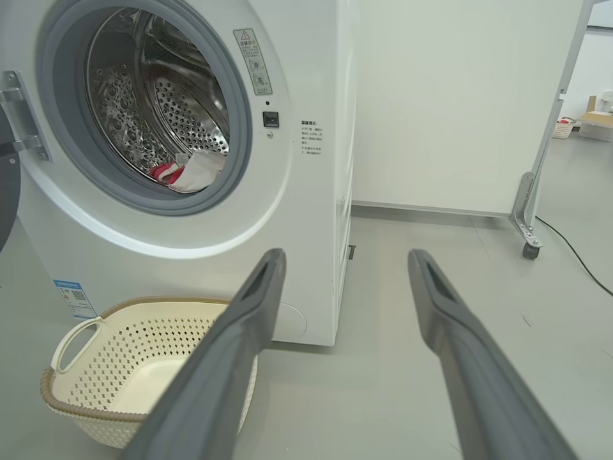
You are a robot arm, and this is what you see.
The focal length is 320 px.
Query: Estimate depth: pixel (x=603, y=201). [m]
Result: 1.320 m
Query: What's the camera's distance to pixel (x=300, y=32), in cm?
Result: 37.5 cm
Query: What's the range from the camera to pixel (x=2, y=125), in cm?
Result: 47.7 cm
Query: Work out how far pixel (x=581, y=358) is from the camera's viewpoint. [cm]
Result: 59.9 cm
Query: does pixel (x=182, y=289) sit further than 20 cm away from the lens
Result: yes
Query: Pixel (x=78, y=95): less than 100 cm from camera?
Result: yes
